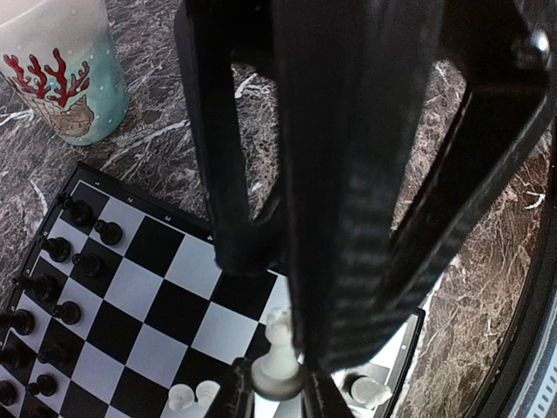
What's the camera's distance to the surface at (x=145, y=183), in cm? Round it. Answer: about 21 cm
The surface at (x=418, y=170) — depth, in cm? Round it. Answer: about 24 cm
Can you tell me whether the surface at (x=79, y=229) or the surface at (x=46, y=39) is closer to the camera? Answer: the surface at (x=46, y=39)
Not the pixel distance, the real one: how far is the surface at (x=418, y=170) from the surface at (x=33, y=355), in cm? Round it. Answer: about 34 cm
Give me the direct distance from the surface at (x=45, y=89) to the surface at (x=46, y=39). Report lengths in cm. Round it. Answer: about 4 cm
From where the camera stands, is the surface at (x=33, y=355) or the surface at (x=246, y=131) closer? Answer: the surface at (x=33, y=355)
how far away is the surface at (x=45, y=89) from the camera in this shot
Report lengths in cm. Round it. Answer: about 14 cm
